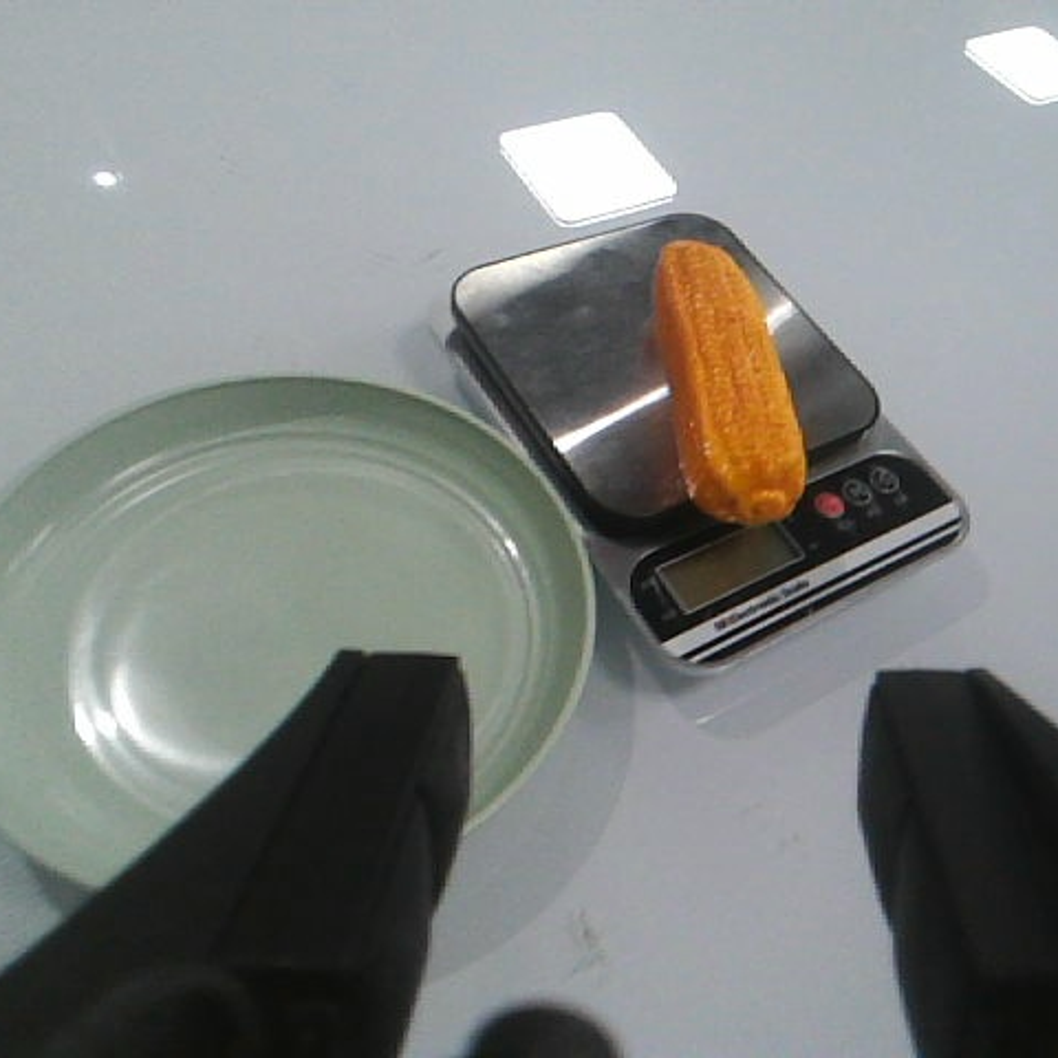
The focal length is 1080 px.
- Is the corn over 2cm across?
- Yes.
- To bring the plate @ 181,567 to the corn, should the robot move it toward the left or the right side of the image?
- Right.
